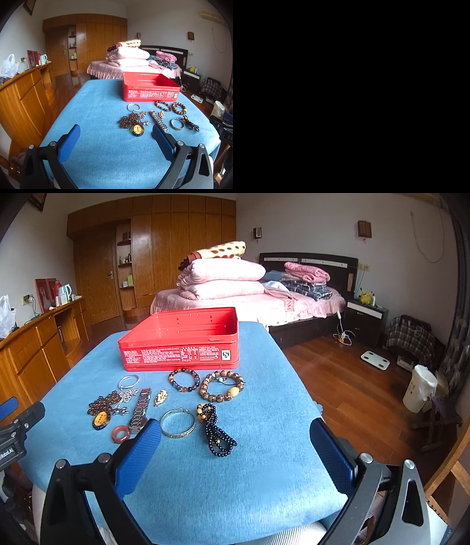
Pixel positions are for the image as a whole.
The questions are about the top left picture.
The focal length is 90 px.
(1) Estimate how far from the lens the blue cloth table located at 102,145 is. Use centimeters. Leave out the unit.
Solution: 17.9
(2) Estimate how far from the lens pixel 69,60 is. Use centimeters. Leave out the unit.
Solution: 303.0
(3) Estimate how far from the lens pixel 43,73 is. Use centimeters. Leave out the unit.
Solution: 129.7
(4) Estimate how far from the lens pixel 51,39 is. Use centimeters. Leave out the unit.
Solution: 225.9
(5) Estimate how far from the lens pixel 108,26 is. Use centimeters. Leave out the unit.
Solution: 275.8
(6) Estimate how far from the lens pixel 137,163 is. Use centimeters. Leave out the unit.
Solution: 13.7
